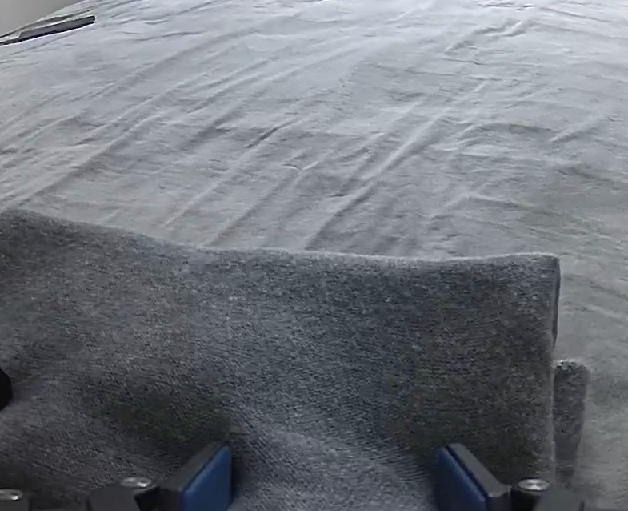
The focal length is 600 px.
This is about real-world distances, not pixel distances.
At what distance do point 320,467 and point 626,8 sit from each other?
102.2cm

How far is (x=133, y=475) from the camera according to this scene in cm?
13.7

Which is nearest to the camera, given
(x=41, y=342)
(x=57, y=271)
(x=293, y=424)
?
(x=293, y=424)

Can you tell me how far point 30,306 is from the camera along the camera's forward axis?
216mm

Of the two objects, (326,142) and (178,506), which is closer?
(178,506)

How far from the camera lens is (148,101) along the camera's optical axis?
521 millimetres

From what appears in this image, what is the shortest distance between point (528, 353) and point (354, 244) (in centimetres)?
14.1

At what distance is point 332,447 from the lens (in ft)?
0.497

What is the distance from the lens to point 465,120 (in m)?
0.430

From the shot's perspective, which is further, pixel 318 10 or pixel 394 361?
pixel 318 10

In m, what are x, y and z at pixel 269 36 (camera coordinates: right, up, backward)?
(-0.057, 0.272, -0.704)

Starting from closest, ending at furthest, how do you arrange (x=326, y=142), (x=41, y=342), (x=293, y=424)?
(x=293, y=424), (x=41, y=342), (x=326, y=142)

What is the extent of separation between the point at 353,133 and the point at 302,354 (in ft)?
0.868

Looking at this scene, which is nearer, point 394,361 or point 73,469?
point 73,469

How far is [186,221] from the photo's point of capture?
1.086ft

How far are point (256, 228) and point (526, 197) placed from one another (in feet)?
0.503

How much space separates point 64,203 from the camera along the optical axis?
36.6 cm

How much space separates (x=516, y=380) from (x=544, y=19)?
2.452ft

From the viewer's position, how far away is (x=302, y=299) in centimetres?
20.1

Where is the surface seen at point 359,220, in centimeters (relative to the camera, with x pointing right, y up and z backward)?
(2.4, 1.9, -31.4)

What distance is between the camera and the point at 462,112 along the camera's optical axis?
0.442m

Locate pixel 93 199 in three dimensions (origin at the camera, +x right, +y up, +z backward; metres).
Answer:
(-0.143, 0.038, -0.367)

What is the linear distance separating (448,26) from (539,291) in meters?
0.610
